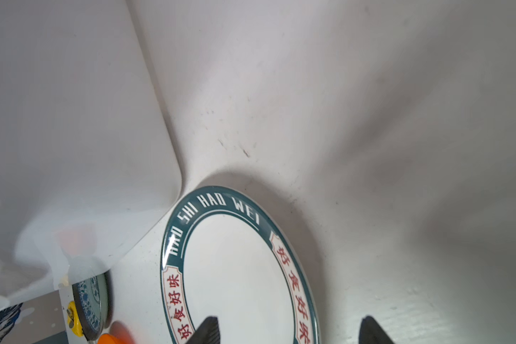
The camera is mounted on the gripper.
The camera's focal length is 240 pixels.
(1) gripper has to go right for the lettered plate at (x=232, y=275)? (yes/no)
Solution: No
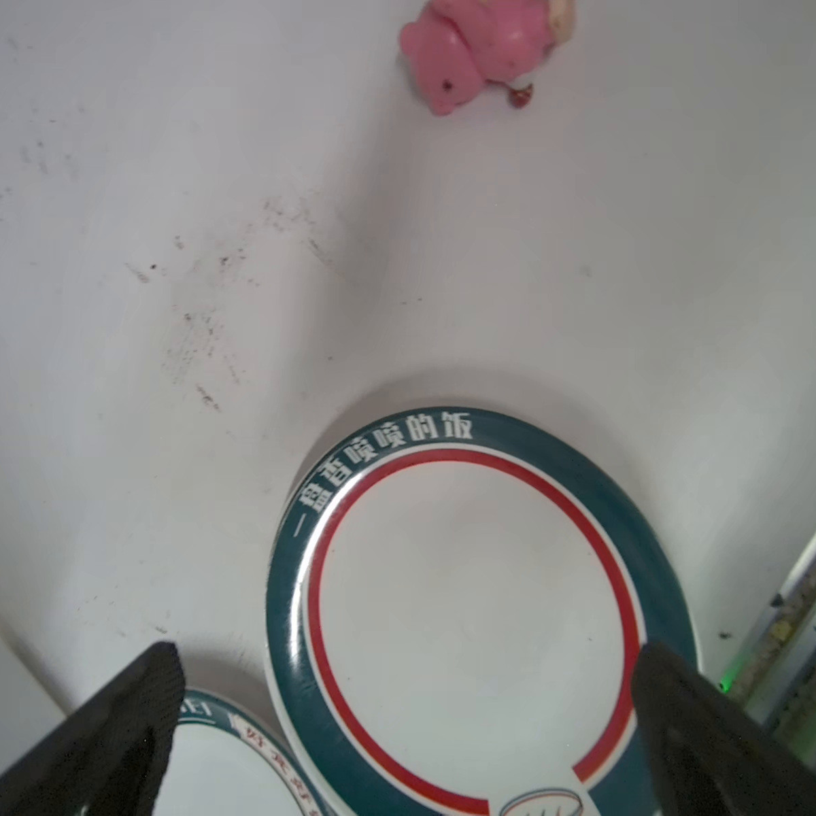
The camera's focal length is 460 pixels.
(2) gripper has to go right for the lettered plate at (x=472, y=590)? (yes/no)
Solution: Yes
